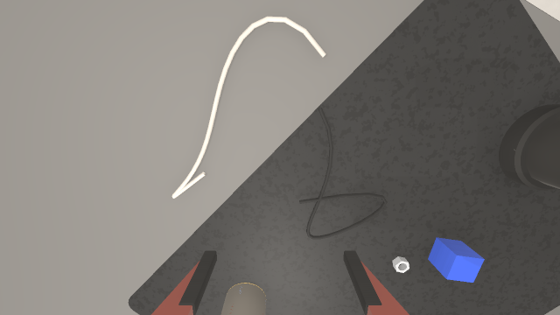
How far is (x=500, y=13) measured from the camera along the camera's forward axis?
20.8 centimetres

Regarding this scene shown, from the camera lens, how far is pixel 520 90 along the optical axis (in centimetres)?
22.7

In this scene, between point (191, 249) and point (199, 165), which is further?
point (191, 249)

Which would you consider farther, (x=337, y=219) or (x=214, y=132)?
(x=337, y=219)

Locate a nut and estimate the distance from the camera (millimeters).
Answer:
[402,267], 278 millimeters

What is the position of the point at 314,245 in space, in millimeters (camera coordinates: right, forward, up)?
(43, 274, -109)

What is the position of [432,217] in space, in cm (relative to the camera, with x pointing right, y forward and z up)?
(18.3, 26.4, -7.2)

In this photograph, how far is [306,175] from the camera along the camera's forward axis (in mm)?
250

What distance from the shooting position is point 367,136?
0.24m

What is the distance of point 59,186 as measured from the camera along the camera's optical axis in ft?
0.83

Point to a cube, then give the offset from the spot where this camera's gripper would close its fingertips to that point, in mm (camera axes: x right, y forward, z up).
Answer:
(455,260), offset (192, 105, -52)

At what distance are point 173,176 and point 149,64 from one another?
118mm

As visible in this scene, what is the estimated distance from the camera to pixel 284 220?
0.26 m

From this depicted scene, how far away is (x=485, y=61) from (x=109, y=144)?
1.305ft

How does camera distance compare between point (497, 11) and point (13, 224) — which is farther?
point (13, 224)

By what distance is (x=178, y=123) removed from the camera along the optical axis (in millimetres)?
234

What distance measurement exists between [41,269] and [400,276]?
461 mm

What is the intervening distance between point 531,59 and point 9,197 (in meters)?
0.58

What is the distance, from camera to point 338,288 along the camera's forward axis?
291 millimetres
